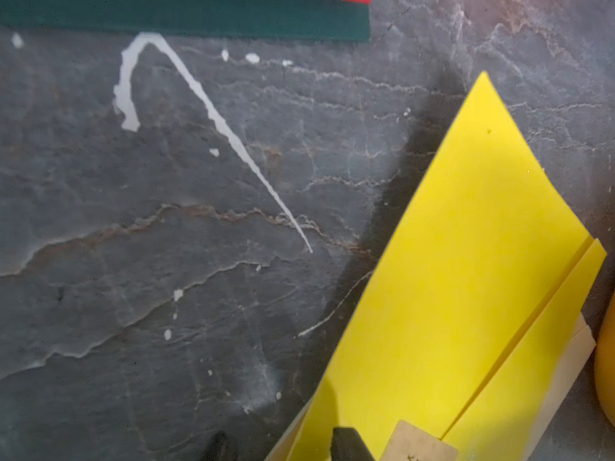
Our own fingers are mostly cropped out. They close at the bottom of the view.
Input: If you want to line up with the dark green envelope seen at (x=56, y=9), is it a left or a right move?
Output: left
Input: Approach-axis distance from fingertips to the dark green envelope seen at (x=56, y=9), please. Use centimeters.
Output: 2.4 cm
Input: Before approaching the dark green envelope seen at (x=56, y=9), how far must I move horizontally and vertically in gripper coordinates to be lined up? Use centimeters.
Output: left 4.8 cm, up 9.9 cm
